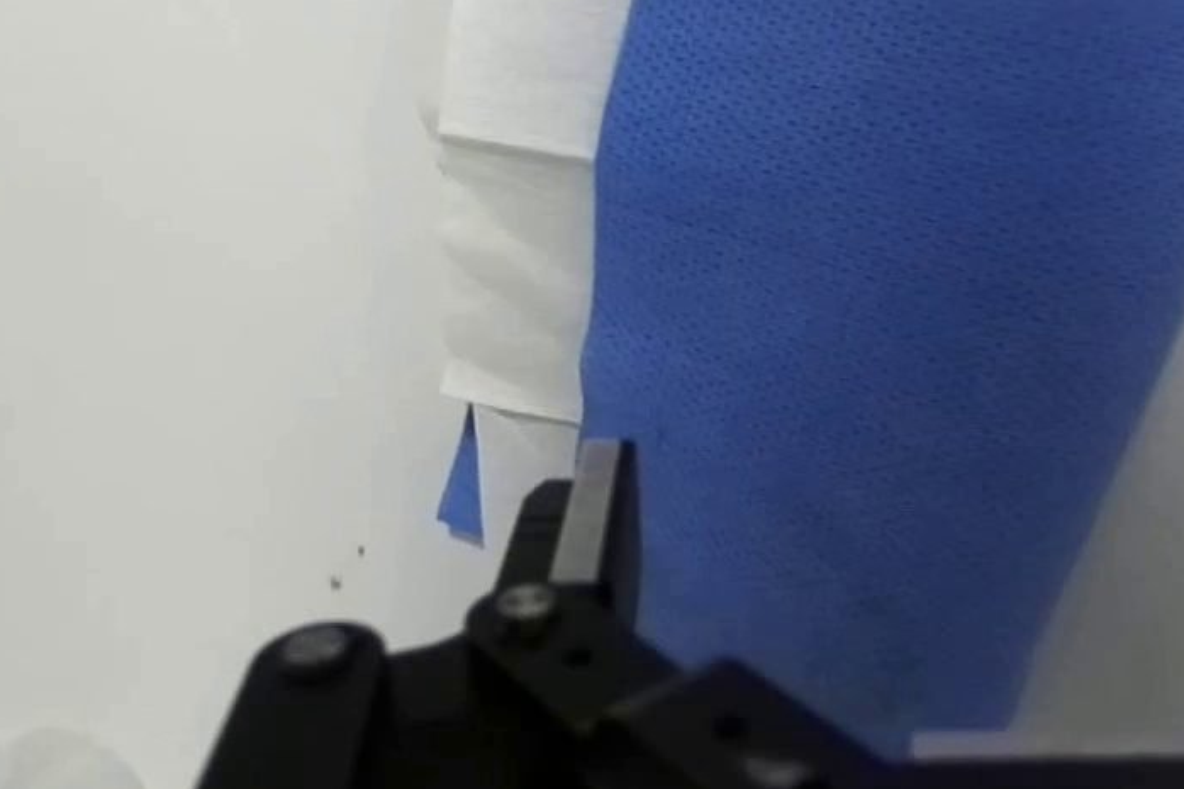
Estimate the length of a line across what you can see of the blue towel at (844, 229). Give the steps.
Actual span ≈ 15.8 cm
Edge pixels: (604, 125), (1160, 366)
Span in the image = √((1160 − 604)² + (366 − 125)²) = 606 px
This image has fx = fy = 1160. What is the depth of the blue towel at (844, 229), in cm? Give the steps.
Distance from the camera = focal length × actual span ÷ span in the image = 1160 × 15.8 ÷ 606 = 30.2 cm
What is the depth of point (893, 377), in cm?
30.2
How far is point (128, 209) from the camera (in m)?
0.397
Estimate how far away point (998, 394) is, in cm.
29.6
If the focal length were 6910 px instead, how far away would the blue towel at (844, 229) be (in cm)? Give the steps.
Distance from the camera = focal length × actual span ÷ span in the image = 6910 × 15.8 ÷ 606 = 180.2 cm
